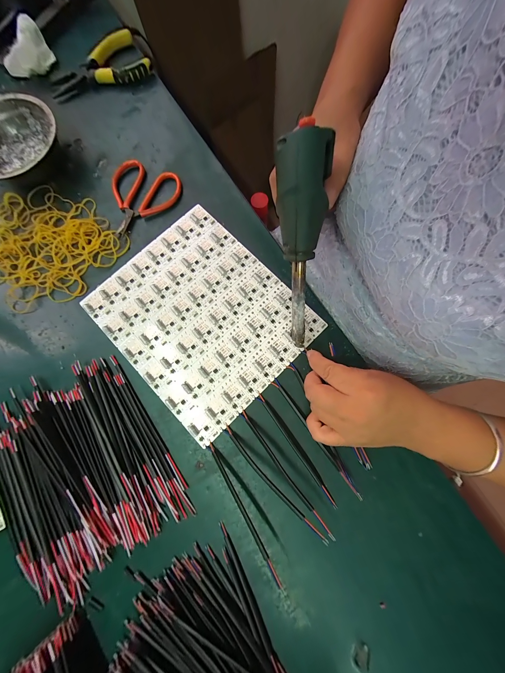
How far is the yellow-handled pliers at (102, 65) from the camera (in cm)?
31.5
